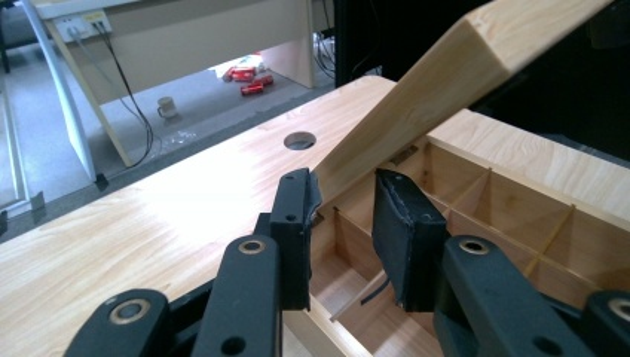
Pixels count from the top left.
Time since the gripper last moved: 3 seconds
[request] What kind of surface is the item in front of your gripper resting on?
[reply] A light wood-grain tabletop
[request] The spot at [440, 216] or the spot at [324, 46], farther from camera?
[reply] The spot at [324, 46] is the farther one.
[request] Estimate depth: the spot at [229, 127]. In meters, please. A rough figure will do.
[reply] About 1.8 meters.
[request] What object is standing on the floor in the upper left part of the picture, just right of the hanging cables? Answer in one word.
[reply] Mug
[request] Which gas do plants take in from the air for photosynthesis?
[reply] Carbon dioxide
[request] What is the distance between the camera and the open box located at [476, 201] in meters? A rough figure will do.
[reply] The camera is 0.3 meters from the open box located at [476, 201].
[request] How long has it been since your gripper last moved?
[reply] Your gripper last moved 3 seconds ago.
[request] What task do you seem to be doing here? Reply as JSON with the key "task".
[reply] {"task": "opening or closing the lid of a wooden box"}
